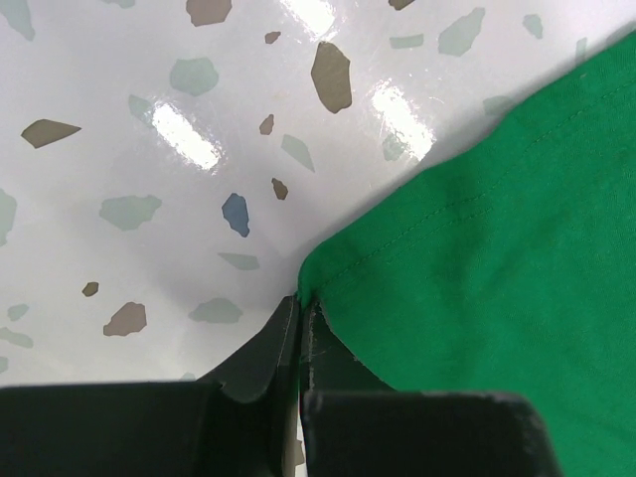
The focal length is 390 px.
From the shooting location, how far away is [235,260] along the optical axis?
0.144 m

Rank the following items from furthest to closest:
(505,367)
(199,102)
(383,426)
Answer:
(505,367) > (199,102) > (383,426)

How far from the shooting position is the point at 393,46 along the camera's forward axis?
121mm

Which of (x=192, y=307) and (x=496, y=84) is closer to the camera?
(x=496, y=84)

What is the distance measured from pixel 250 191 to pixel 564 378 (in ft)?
0.521

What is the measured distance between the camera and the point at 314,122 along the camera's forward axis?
0.420ft

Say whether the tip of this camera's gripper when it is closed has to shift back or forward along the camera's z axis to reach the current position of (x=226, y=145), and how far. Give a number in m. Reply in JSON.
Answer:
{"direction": "back", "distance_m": 0.019}

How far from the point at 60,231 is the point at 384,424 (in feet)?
0.478

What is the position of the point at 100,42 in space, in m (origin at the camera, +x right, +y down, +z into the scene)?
(-0.068, -0.061, 0.117)

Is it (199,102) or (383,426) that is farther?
(199,102)

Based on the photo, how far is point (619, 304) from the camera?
15.8cm

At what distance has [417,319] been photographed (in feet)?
0.511

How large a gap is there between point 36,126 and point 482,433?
0.151 meters

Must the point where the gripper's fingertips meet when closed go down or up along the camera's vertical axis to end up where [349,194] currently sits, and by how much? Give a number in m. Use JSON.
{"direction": "up", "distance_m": 0.041}

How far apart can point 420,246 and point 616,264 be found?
0.080 metres

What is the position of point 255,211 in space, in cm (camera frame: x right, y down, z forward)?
(-2.4, -1.1, 13.8)

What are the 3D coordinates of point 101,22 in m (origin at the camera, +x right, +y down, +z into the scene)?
(-0.067, -0.066, 0.115)

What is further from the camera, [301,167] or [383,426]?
[301,167]

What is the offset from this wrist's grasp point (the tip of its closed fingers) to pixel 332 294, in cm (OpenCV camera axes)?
(1.1, -0.4, 0.2)

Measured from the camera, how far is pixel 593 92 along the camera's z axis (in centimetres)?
12.7

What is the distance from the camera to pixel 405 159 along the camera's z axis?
0.134 metres

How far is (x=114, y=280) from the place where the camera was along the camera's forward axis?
0.473ft

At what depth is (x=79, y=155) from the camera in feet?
0.420

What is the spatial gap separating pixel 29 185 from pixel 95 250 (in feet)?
0.099

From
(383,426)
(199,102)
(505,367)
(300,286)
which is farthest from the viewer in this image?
(505,367)

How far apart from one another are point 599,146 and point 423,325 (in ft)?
0.296

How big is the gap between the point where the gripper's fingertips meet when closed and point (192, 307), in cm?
4.3
